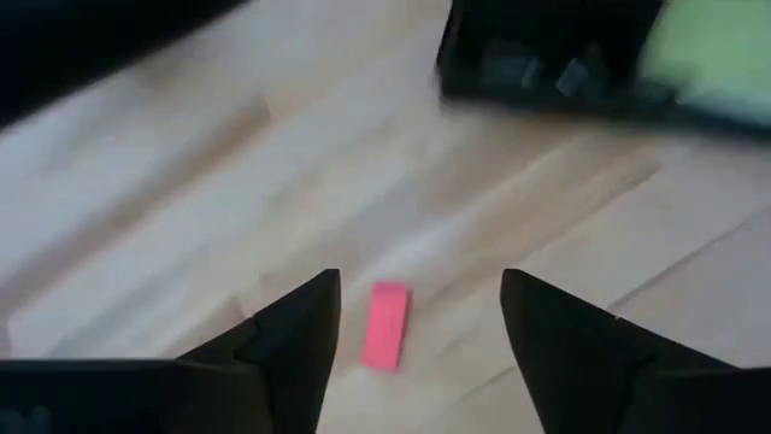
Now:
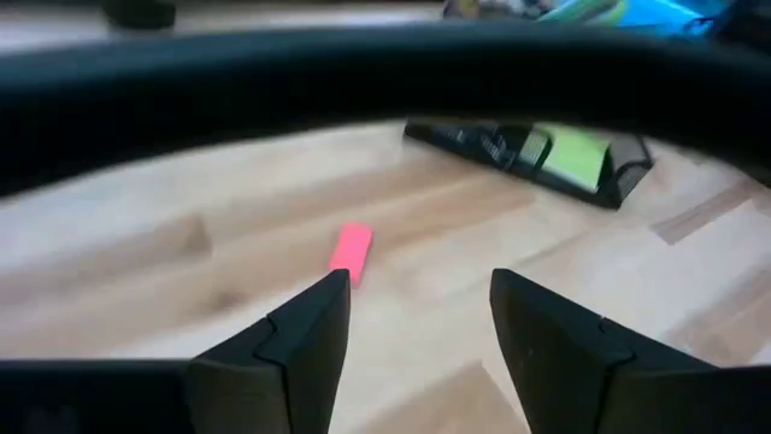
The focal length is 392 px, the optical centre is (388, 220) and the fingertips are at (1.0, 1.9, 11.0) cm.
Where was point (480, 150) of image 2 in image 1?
[563, 96]
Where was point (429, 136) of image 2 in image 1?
[479, 90]
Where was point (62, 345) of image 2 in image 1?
out of view
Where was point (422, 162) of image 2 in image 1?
[478, 138]
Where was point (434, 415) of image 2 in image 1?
out of view
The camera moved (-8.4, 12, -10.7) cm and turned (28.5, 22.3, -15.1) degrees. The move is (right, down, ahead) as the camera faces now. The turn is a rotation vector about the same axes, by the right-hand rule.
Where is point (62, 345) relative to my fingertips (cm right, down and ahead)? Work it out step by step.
Match in image 1: out of view, so can't triangulate
Depth by eye ~ 19.3 cm
Right of the camera ~ -16.3 cm
Down from the camera ~ 6.2 cm
Offset = (right, down, depth) - fingertips = (-16.3, 6.2, 19.3) - (1.0, 1.9, 11.0) = (-17.3, 4.3, 8.3) cm
Is that point where the fingertips would close? no
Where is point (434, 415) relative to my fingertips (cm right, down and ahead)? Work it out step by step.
Match in image 1: out of view, so can't triangulate
Depth by eye ~ 20.6 cm
Right of the camera = (x - centre x) * depth / focal length = (434 - 388) * 20.6 / 392 = 2.4 cm
Down from the camera = (y - centre y) * depth / focal length = (415 - 220) * 20.6 / 392 = 10.2 cm
Offset = (right, down, depth) - fingertips = (2.4, 10.2, 20.6) - (1.0, 1.9, 11.0) = (1.4, 8.3, 9.6) cm
Is that point where the fingertips would close? no
